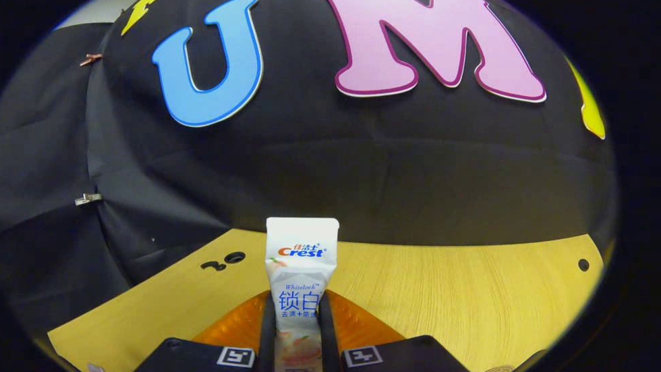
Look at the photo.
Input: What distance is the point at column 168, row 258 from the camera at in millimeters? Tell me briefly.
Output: Maybe 560 millimeters.
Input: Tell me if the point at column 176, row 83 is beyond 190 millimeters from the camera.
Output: Yes.
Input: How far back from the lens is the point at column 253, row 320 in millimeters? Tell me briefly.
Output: About 87 millimeters from the camera.
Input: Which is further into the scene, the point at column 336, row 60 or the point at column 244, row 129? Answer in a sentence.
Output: The point at column 244, row 129, it's more distant.
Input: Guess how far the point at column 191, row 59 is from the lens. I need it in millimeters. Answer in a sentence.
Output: It's 309 millimeters away.
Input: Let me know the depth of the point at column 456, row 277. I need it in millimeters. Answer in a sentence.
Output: It's roughly 314 millimeters from the lens.
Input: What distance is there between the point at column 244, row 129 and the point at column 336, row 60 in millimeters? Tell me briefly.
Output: Roughly 220 millimeters.
